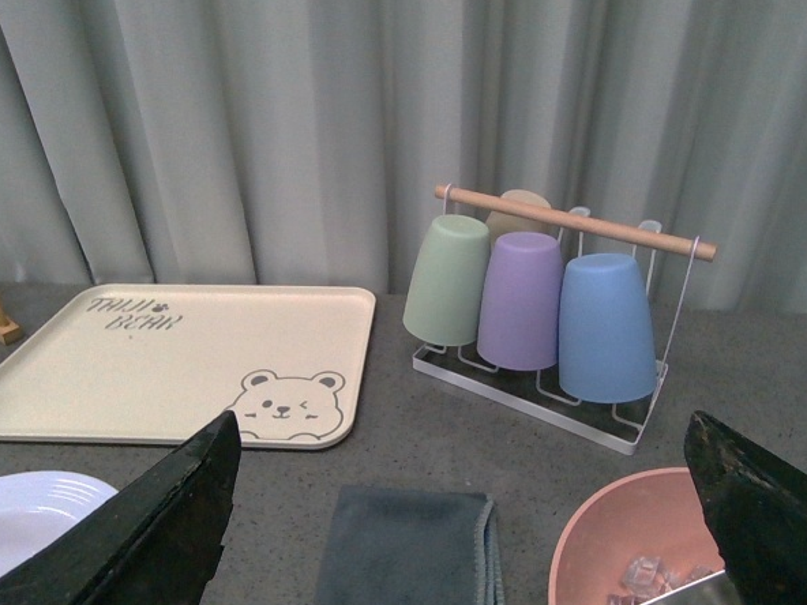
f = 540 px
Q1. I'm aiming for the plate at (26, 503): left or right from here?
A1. left

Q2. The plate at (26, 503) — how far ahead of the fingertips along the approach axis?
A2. 187mm

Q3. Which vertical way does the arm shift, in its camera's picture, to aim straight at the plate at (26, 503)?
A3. down

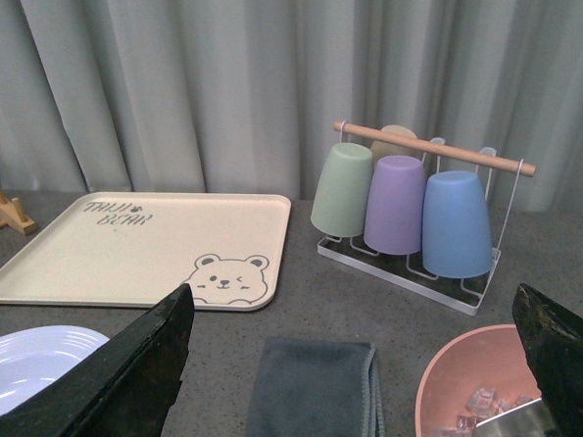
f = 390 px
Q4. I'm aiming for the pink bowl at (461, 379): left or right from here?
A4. right

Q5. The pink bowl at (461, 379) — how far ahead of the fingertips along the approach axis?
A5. 133mm

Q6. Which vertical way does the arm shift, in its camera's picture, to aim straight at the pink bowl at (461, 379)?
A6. down

